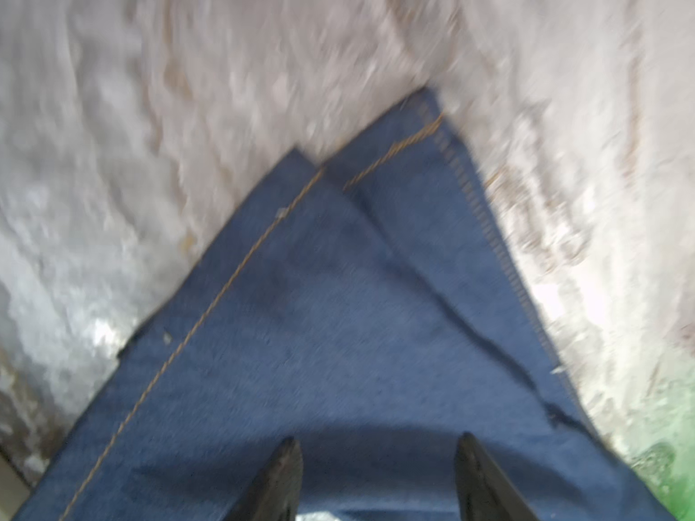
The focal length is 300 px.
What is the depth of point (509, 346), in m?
0.19
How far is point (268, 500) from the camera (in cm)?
6.9
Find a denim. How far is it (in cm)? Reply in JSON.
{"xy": [348, 321], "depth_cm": 14.5}
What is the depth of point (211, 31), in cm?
10.0
